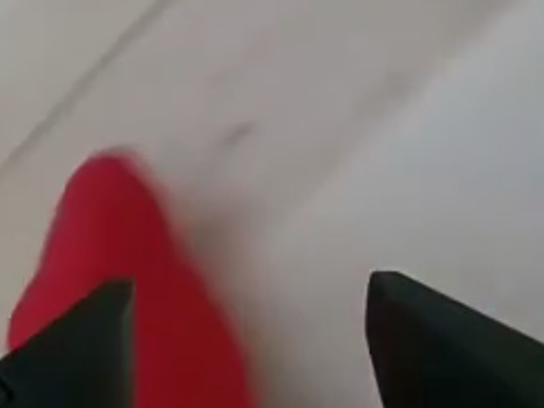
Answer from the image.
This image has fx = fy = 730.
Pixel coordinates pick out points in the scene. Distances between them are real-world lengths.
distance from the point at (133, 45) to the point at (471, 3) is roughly 11.9 centimetres
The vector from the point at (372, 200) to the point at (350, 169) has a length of 1.3 centimetres.
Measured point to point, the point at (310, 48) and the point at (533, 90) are 7.3 centimetres apart.
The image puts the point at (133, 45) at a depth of 26.7 centimetres.
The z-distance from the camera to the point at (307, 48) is 25.4 centimetres.
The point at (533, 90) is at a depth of 23.8 centimetres.
